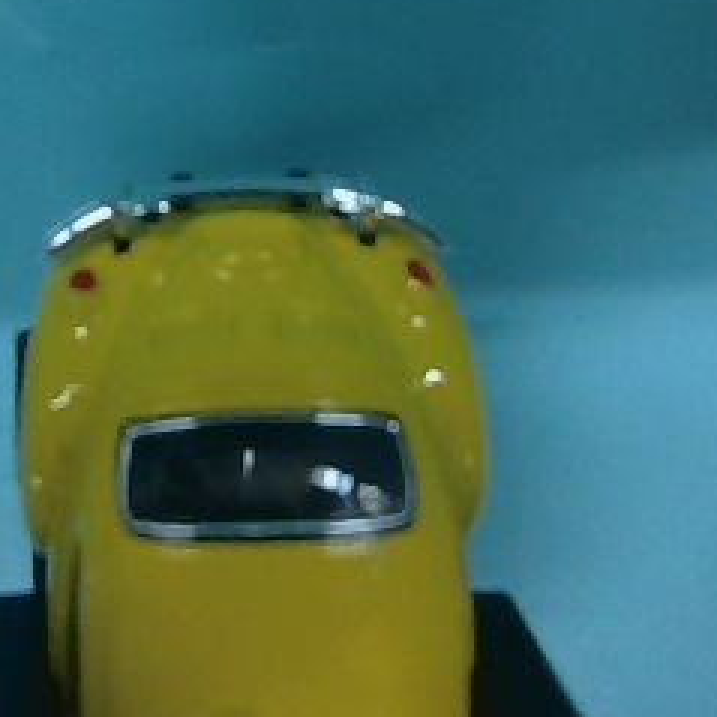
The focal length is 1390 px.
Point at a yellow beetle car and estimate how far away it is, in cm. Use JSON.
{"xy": [253, 424], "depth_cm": 13.4}
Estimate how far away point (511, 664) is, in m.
0.137
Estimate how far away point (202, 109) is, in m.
0.180
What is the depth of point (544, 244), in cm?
17.8
